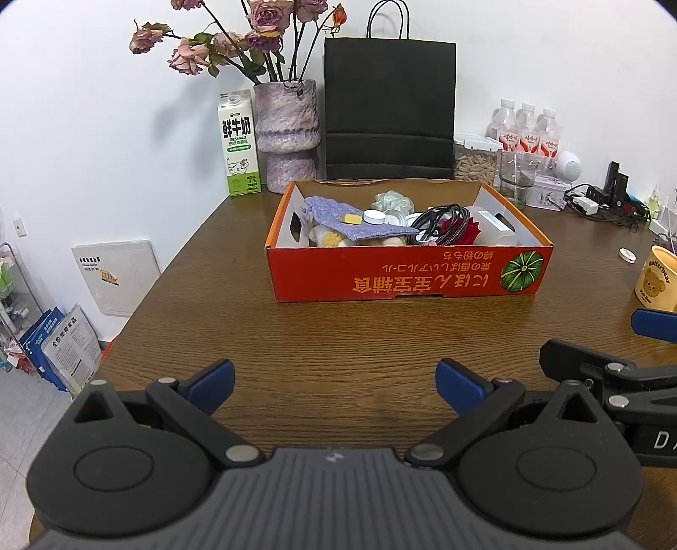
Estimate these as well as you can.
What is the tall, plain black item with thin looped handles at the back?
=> It is a black shopping bag.
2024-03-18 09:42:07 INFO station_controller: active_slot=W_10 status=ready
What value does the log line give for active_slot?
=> W_10
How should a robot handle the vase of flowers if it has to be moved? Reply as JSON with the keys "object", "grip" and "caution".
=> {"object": "vase of flowers", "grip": "hold the vase body firmly but gently, not the stems", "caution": "keep it upright and move slowly so it does not tip"}
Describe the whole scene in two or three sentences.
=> A brown wooden table stands against a white wall, with an open red box of assorted items in the middle. Behind the box are a vase of flowers, a milk carton, a black bag and some clear bottles. Dark gripper parts with blue pads show along the bottom and right of the view.
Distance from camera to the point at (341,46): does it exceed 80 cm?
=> no
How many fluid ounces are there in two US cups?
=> Two US cups equal 16 US fluid ounces.
